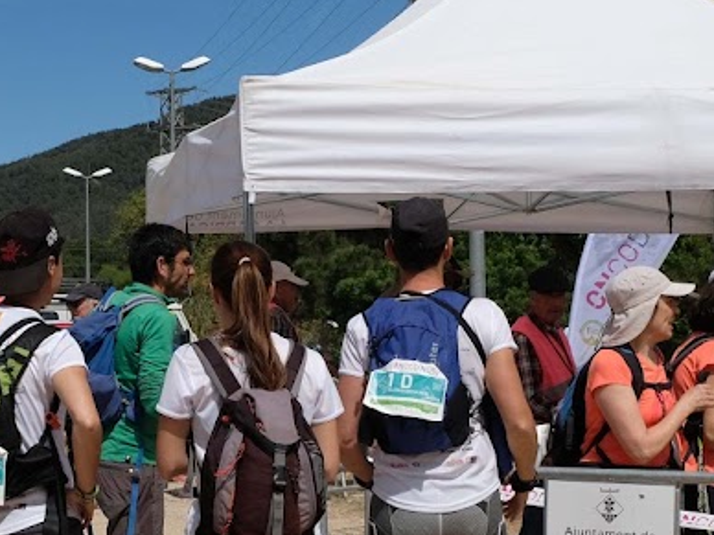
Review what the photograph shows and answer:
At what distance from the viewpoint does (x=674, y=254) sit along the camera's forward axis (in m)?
31.3

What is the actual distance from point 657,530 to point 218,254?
2.03 m

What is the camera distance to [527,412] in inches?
171

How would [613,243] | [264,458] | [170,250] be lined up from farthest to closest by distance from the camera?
[613,243]
[170,250]
[264,458]

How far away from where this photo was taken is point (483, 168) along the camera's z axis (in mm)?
5887

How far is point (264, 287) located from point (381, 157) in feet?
5.91

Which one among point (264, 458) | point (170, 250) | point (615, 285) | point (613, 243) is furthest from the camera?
point (613, 243)

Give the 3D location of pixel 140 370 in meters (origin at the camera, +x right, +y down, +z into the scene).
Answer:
(-0.89, 0.42, 6.14)

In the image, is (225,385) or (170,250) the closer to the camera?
(225,385)

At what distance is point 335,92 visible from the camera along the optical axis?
5.77 meters

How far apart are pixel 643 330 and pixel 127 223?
2680 inches

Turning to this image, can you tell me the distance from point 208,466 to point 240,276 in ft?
1.73

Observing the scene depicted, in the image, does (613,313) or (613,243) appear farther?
(613,243)

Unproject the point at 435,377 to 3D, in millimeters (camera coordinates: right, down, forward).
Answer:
(222, 318, 4318)

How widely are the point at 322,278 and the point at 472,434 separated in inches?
1925

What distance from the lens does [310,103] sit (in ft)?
18.8

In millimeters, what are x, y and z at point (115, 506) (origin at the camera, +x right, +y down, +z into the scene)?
(-1042, 1029, 6366)

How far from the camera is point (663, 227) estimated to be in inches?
403

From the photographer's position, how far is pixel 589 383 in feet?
17.2

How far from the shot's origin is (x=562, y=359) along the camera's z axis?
24.3 feet

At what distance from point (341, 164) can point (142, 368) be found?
1.20 metres

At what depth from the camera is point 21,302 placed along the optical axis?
4.29 m

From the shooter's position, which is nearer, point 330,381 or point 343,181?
point 330,381
